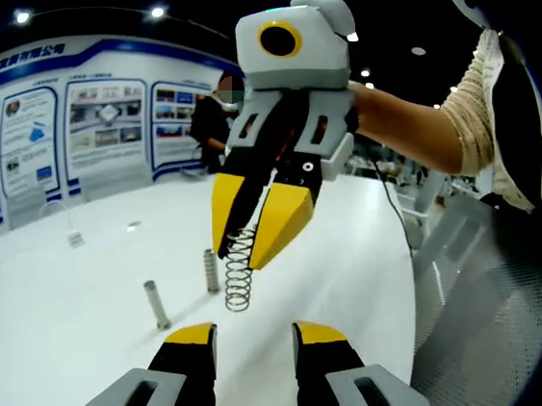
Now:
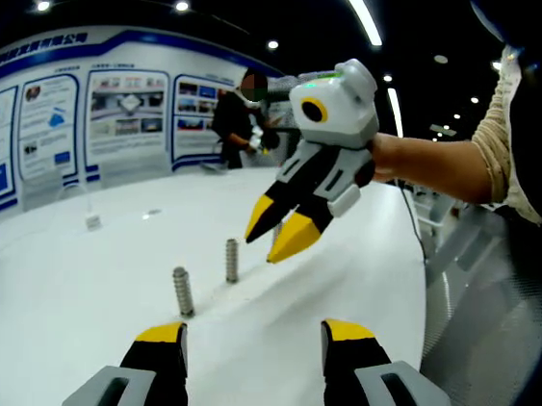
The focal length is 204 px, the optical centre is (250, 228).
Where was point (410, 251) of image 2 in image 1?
[396, 245]
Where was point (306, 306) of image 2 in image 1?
[290, 311]
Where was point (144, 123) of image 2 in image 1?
[123, 133]
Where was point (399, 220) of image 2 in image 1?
[382, 214]
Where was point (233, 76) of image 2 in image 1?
[210, 80]
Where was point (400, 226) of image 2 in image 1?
[384, 219]
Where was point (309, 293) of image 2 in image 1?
[292, 298]
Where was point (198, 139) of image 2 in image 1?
[177, 145]
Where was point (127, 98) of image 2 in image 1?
[105, 108]
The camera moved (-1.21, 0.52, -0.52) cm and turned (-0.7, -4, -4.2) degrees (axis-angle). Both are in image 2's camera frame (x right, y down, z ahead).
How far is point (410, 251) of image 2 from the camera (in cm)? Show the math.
Same point in image 1: (396, 245)
Lens distortion: too large to triangulate
Depth by eye ~ 33.7 cm
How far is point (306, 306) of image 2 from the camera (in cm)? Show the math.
Same point in image 1: (290, 311)
Lens distortion: too large to triangulate
Depth by eye ~ 21.7 cm
